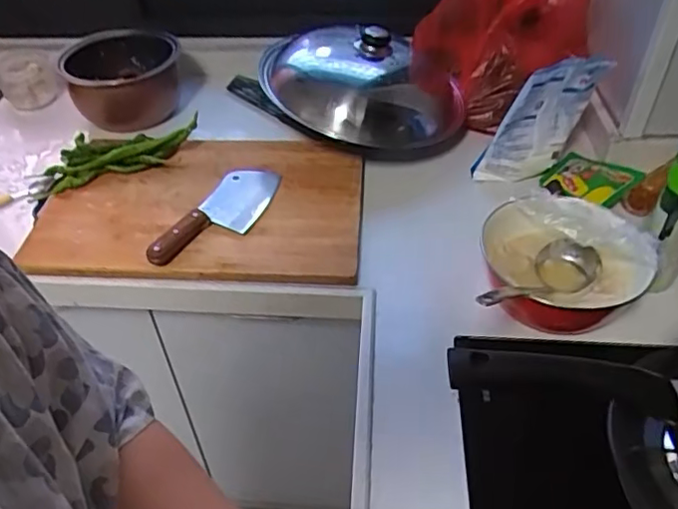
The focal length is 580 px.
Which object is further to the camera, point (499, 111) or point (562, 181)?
point (499, 111)

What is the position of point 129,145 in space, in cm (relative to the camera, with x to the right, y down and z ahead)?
(-31.4, -16.4, 86.0)

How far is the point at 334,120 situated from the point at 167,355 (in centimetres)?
42.4

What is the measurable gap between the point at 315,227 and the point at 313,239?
2.5 centimetres

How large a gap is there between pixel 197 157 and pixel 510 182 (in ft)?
1.535

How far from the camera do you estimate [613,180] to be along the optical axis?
2.801 feet

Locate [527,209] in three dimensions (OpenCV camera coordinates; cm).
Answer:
(22.7, -5.5, 71.2)

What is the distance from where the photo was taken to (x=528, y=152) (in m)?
0.849

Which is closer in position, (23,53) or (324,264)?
(324,264)

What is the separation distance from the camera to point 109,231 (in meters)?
0.778

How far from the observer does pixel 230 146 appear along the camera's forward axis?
88.7cm

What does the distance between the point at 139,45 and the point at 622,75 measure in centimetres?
79.5

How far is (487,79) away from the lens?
960 mm

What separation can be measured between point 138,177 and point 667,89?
78.8 cm

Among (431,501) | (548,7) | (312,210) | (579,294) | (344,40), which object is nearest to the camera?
(579,294)

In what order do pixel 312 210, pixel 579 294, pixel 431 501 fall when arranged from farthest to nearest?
1. pixel 431 501
2. pixel 312 210
3. pixel 579 294

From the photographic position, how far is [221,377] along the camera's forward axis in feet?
2.816

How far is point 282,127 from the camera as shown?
96.8cm

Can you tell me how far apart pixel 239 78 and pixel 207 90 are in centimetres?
6.8

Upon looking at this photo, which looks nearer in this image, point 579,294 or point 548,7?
point 579,294

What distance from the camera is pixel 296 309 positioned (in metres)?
0.717

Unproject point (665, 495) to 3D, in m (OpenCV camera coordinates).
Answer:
(0.265, 0.196, 0.487)

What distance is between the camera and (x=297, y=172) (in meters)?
0.849
